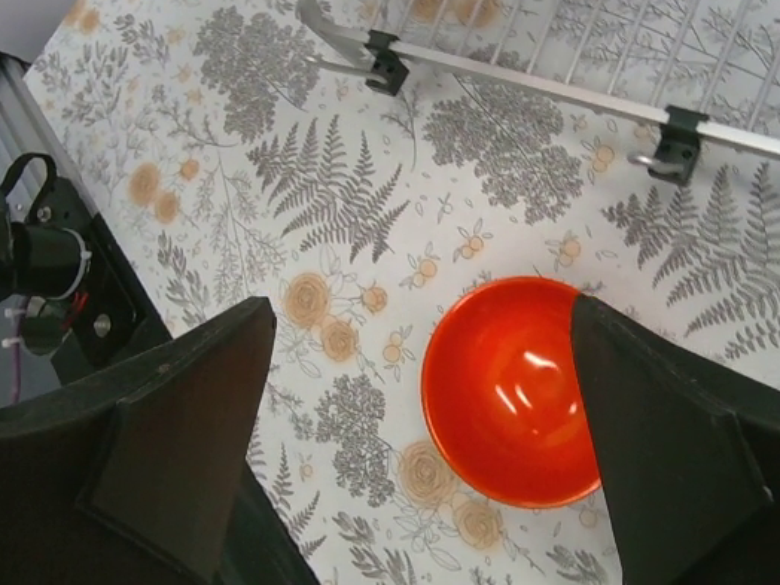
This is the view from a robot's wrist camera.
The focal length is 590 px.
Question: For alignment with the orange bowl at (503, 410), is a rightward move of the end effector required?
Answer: Yes

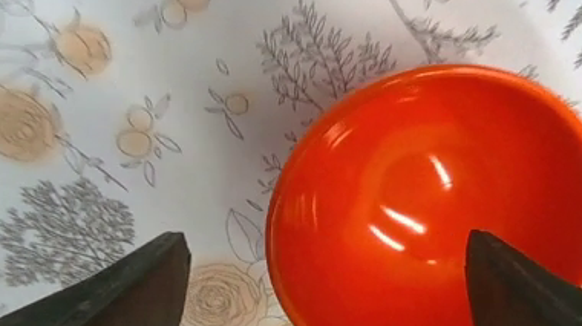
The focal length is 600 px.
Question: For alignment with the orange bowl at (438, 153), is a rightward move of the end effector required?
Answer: Yes

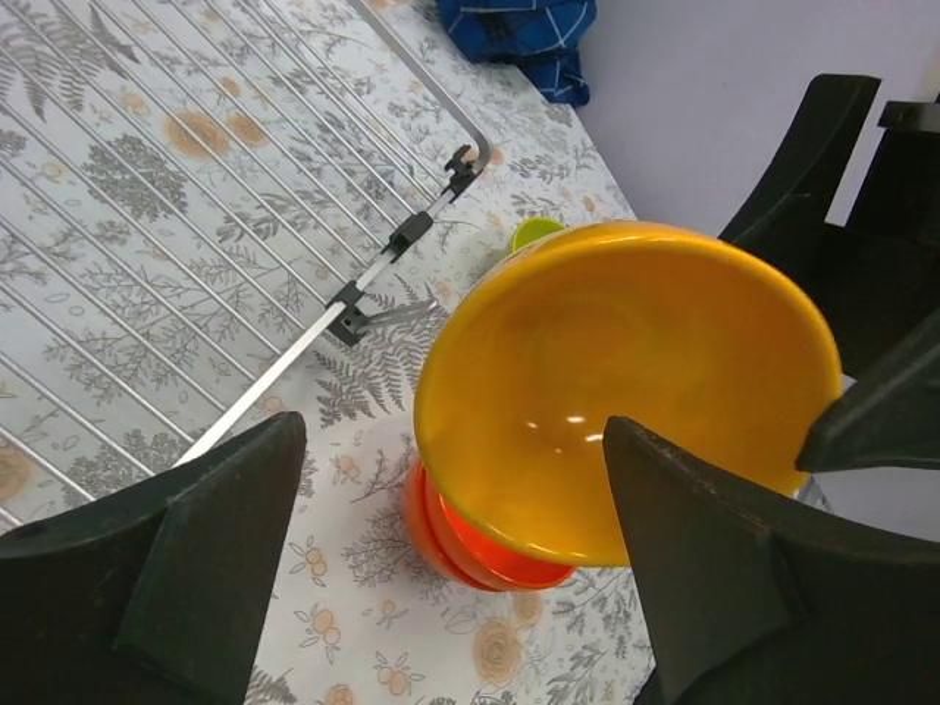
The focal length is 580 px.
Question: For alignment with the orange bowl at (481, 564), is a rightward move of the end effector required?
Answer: Yes

